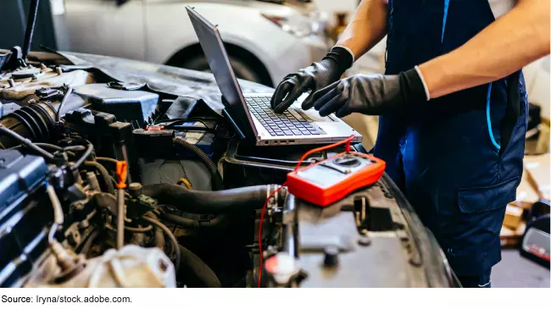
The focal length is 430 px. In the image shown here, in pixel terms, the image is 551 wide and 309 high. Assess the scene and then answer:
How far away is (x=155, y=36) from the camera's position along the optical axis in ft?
8.62

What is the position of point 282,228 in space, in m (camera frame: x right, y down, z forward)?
(0.01, 0.13, 0.77)

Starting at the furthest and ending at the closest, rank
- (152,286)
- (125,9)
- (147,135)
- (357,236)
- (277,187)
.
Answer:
(125,9), (147,135), (277,187), (357,236), (152,286)

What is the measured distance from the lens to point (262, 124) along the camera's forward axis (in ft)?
3.69

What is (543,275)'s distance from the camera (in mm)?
2045

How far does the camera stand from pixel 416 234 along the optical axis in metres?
0.76

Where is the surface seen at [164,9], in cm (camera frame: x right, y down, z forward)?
(-68, -88, 261)

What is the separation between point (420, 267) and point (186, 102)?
36.7 inches

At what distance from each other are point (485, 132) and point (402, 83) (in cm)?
23

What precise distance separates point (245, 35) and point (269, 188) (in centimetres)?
188

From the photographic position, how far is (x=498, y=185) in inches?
41.9

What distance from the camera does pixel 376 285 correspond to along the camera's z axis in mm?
648

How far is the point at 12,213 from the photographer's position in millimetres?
654

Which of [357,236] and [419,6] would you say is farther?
[419,6]

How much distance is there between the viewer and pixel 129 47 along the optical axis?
2643 millimetres

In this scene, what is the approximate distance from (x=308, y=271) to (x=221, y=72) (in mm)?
581

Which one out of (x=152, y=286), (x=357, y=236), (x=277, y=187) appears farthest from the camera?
(x=277, y=187)

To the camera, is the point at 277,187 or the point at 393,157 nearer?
the point at 277,187

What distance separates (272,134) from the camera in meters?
1.06

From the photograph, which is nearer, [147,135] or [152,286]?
[152,286]

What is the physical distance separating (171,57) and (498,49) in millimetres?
2113

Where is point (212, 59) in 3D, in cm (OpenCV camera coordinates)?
(-17, -25, 113)

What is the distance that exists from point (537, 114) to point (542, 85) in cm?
19
